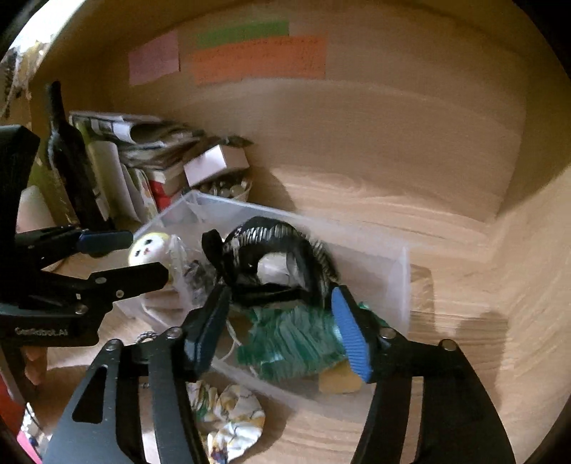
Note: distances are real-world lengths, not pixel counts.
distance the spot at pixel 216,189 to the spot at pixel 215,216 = 4.6 cm
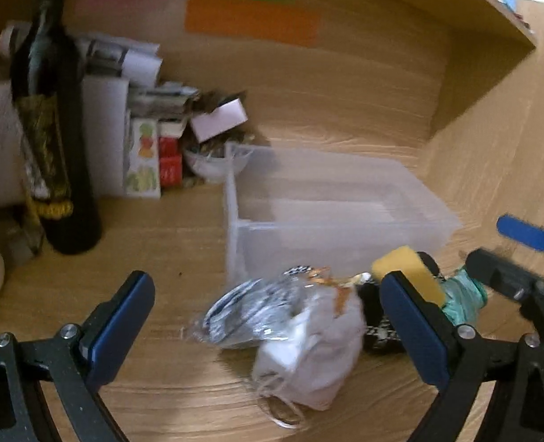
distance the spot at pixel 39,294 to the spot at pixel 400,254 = 33.3 cm
